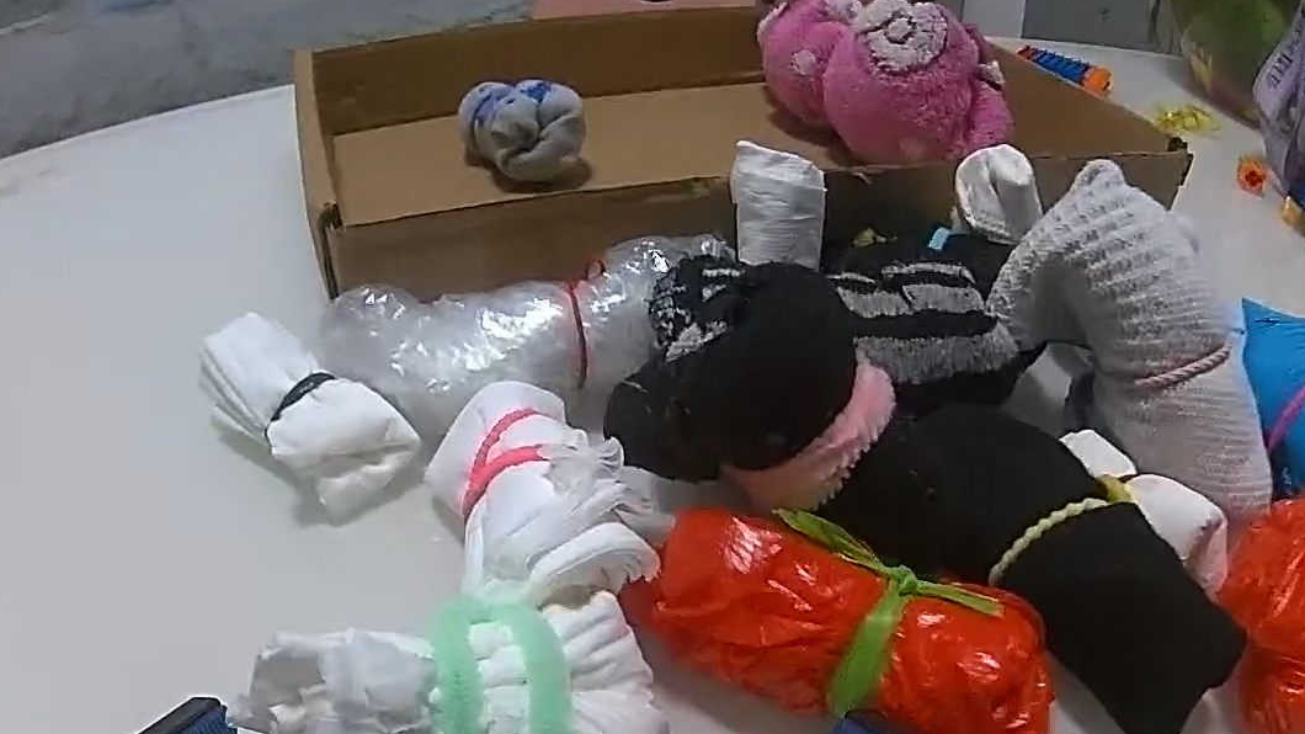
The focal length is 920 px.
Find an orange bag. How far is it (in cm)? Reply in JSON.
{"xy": [751, 604], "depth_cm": 15.0}
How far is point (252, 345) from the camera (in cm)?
22.8
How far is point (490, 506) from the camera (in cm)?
17.0
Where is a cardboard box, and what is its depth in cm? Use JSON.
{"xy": [382, 120], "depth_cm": 40.8}
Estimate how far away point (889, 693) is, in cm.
14.0
